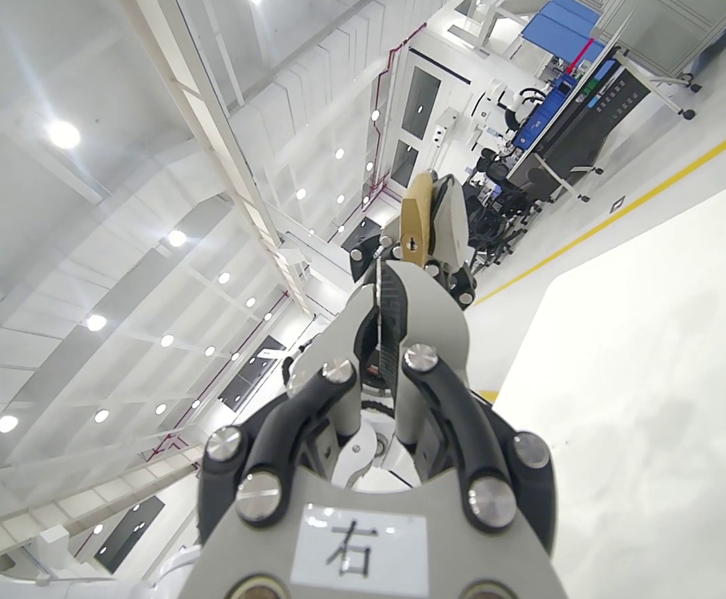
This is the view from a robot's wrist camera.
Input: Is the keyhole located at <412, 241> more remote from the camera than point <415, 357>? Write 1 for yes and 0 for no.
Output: 1
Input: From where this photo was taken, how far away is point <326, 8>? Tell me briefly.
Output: Somewhere near 3.860 metres.
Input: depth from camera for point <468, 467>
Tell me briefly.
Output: 0.075 metres or so.
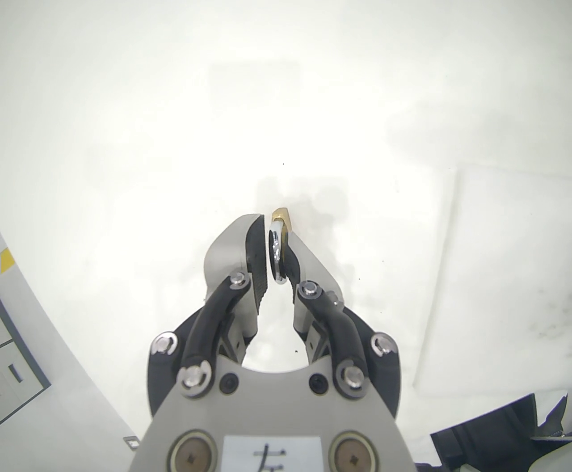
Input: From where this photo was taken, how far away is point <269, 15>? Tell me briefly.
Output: Somewhere near 0.140 metres.
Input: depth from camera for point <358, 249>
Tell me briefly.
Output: 0.171 metres or so.
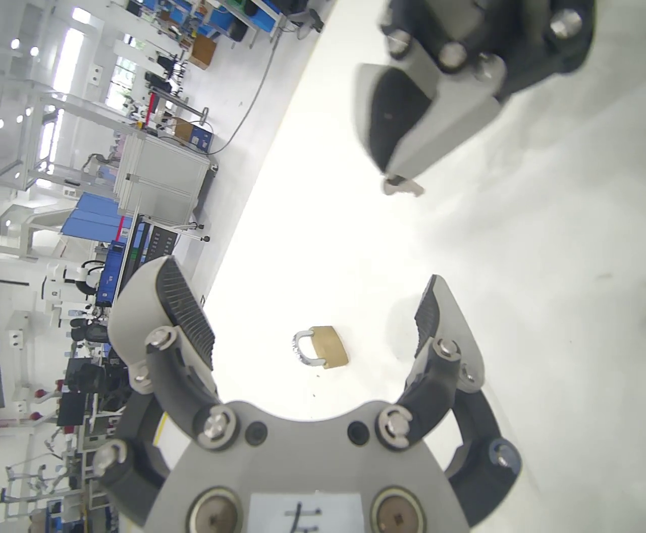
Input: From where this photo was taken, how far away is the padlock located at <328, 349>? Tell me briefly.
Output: Somewhere near 0.252 metres.
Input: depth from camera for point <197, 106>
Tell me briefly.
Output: 4.314 metres or so.
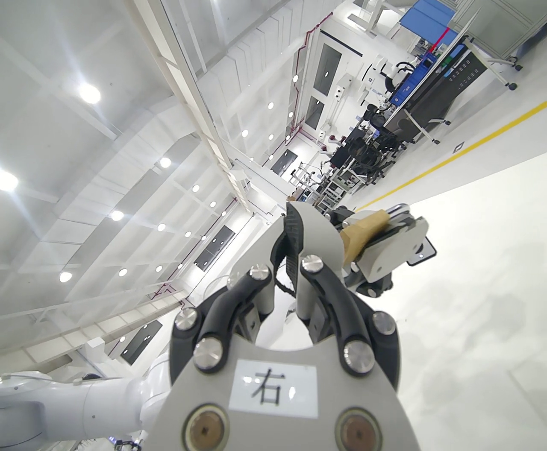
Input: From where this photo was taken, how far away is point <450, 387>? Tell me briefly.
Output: Somewhere near 0.207 metres.
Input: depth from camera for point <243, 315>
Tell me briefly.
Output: 0.088 metres or so.
